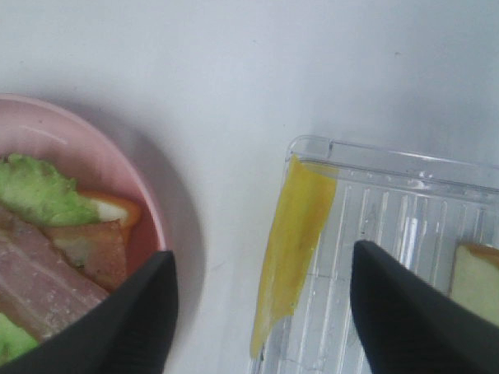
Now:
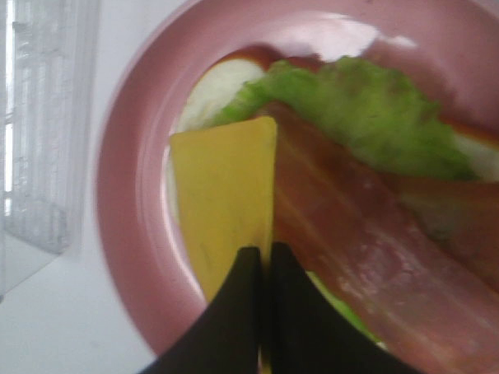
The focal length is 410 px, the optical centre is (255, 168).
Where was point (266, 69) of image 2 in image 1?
out of view
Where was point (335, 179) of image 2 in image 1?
[10, 236]
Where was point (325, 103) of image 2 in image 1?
[4, 185]
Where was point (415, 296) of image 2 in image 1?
[67, 309]
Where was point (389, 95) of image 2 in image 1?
[43, 176]
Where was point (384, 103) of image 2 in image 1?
[41, 182]
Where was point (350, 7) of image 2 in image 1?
[29, 123]
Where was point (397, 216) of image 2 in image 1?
[50, 254]
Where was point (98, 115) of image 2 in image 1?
out of view
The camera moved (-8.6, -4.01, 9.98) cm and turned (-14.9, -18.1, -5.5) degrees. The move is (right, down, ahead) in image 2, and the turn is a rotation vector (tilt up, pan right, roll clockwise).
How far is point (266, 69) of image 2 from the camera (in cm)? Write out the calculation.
In image 1: out of view, so can't triangulate
Depth ≈ 16.7 cm
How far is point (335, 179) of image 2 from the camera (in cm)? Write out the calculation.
In image 1: (10, 236)
Lens distortion: small
Without the rotation = (10, 236) rotated by (14.9, 18.1, 5.5) degrees = (163, 111)
Parallax in x = 163 − 335 = -172 px
Pixels from centre = 163 − 255 = -92 px
Depth = (focal length × move right − pixels from centre × move ahead) / parallax = (410 × (-8.6) − (-92) × 9.98) / (-172) = (-3526 − (-918.16)) / (-172) = -2607.84 / (-172) = 15.2 cm
